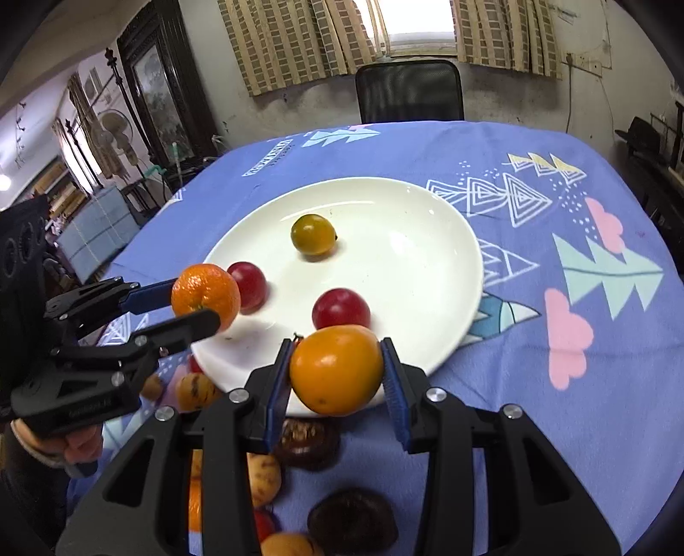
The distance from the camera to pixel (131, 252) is 39.7 cm.
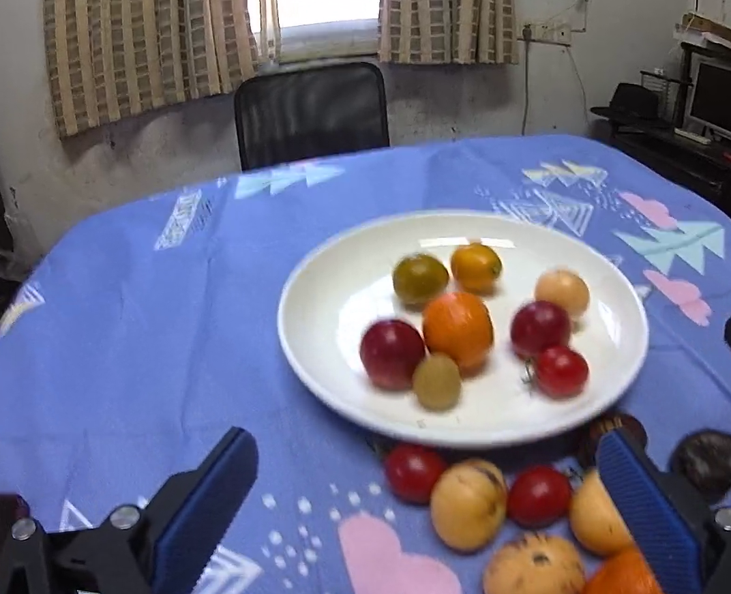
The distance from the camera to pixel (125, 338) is 32.0 cm.
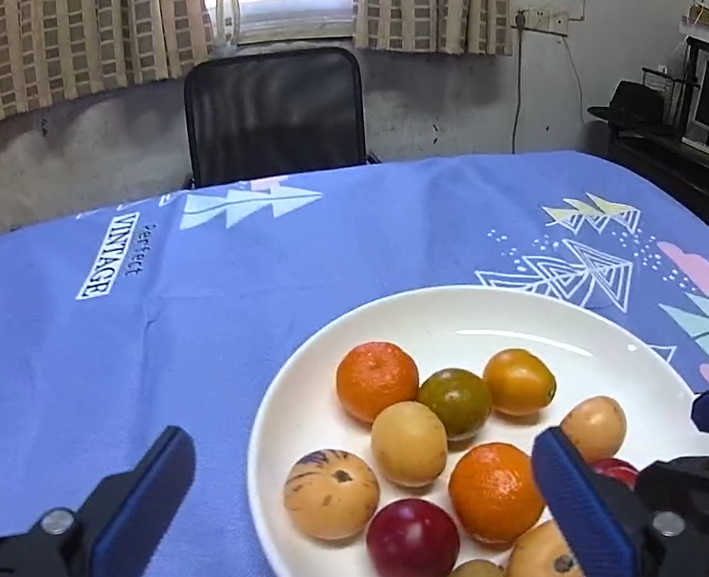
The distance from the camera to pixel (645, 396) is 23.5 cm.
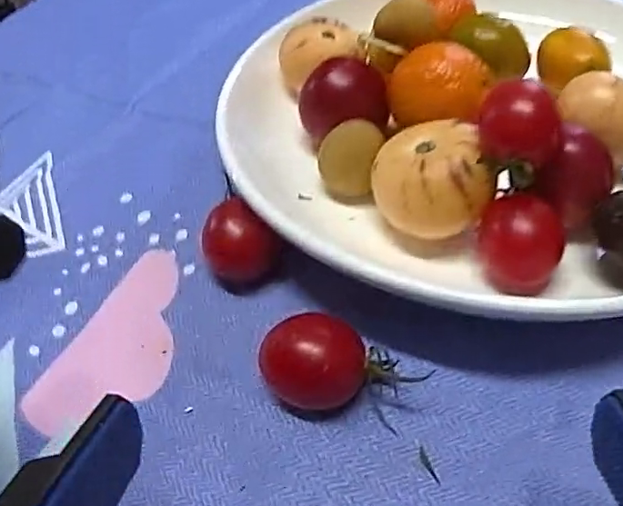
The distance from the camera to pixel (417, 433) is 16.2 cm.
